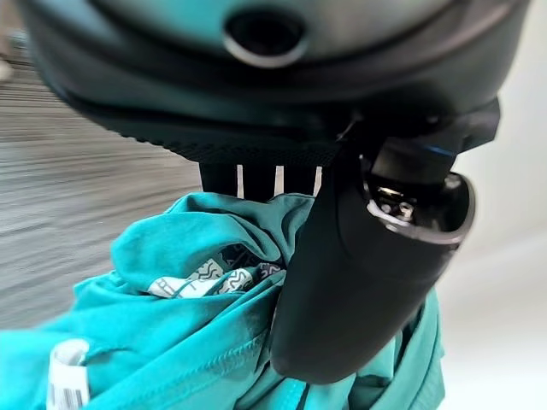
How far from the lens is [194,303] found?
3.70 inches

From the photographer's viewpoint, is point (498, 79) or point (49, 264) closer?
point (498, 79)

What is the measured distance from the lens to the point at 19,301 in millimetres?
439

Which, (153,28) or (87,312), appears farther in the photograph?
(87,312)

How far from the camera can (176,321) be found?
0.095m

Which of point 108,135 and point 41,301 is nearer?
point 41,301

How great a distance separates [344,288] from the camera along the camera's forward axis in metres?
0.068

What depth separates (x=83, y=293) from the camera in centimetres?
11.7

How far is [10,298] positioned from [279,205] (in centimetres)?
58.4

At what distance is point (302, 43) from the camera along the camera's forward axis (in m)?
0.046

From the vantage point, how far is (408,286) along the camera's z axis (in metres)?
0.065

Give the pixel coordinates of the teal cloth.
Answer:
[180, 248]

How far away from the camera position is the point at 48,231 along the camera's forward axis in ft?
1.679

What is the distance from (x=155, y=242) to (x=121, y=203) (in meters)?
0.617

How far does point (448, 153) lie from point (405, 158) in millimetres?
11

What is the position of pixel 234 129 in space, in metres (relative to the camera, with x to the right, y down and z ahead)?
(-0.012, -0.020, 0.062)

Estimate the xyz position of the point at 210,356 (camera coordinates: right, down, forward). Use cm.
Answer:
(-2.5, 4.7, 8.6)

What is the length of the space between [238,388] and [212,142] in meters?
0.082
